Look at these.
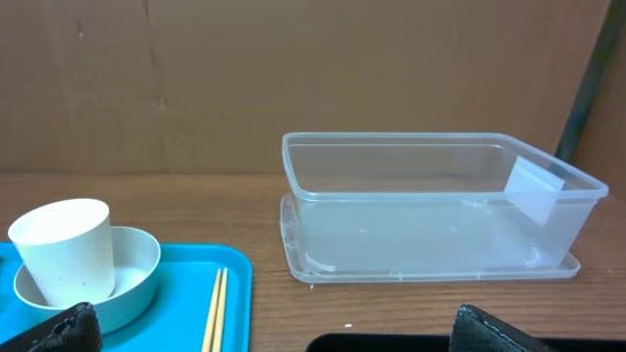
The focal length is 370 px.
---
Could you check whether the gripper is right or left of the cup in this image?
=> right
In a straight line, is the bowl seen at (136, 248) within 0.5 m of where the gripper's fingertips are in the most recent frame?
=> yep
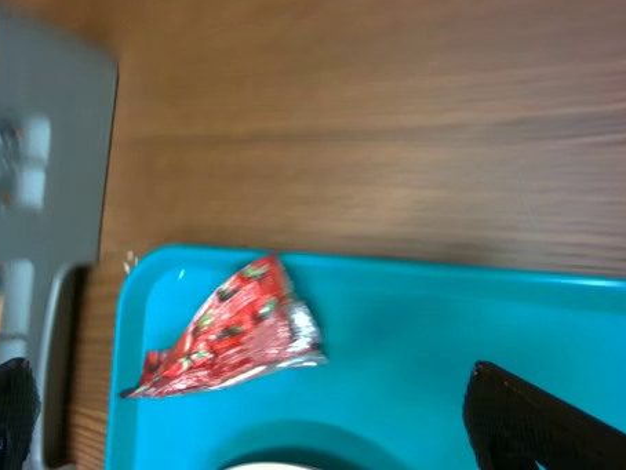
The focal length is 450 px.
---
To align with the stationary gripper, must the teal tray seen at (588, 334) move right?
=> nope
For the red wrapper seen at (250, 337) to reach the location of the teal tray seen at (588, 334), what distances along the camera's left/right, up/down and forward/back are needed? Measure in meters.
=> 0.163 m to the right, 0.013 m up and 0.048 m back
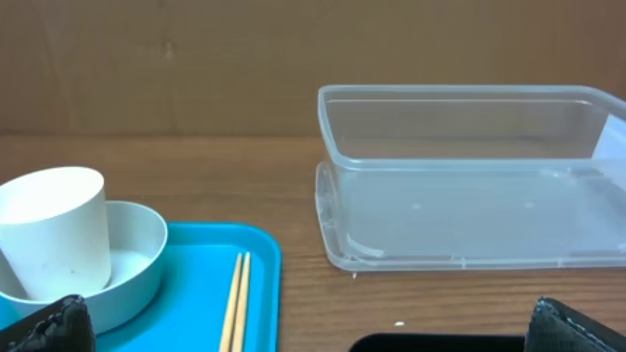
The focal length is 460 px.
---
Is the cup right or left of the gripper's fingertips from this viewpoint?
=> left
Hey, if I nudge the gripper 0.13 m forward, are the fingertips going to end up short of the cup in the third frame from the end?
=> yep
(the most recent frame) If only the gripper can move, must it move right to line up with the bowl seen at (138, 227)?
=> nope
